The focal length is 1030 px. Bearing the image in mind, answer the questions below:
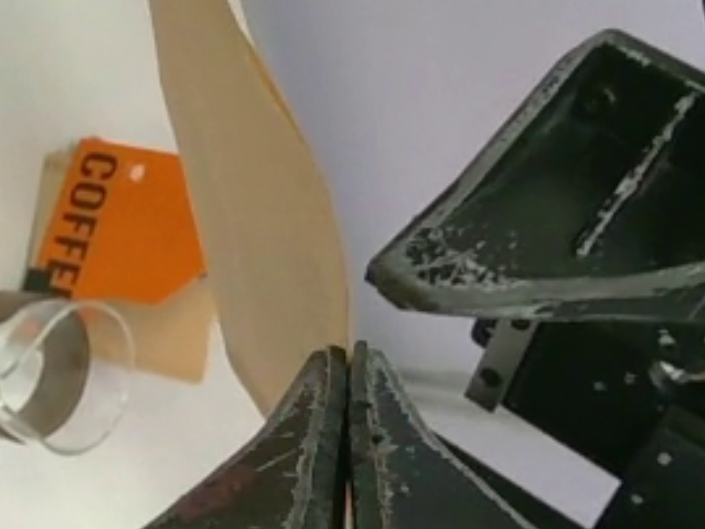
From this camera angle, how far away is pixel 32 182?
0.620 metres

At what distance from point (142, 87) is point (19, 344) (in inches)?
11.18

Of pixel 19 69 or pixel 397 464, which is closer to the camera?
pixel 397 464

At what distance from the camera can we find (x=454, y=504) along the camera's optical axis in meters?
0.093

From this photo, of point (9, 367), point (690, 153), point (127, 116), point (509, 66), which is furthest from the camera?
point (509, 66)

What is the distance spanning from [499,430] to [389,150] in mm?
308

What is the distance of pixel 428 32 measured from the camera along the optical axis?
811 millimetres

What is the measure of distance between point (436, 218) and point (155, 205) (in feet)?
1.516

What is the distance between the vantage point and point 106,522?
2.333 ft

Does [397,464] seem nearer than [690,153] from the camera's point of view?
Yes

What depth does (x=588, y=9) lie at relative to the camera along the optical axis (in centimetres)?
74.0

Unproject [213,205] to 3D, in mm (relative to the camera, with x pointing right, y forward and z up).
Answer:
(-21, 157, 9)

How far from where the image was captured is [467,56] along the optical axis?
31.87 inches

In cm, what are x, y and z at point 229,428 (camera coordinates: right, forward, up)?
(-9.9, 83.1, -13.1)

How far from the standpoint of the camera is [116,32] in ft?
2.193

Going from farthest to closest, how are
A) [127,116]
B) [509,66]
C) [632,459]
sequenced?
[509,66], [127,116], [632,459]

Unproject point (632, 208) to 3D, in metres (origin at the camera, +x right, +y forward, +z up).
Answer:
(0.050, 0.181, 0.010)

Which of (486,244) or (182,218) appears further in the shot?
(182,218)

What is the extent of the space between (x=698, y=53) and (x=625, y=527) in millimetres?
553

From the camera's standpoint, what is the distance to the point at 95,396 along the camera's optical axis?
517mm

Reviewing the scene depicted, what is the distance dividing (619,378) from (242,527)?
0.175 m

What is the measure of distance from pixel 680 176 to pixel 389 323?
2.804ft

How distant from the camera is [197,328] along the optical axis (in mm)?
627
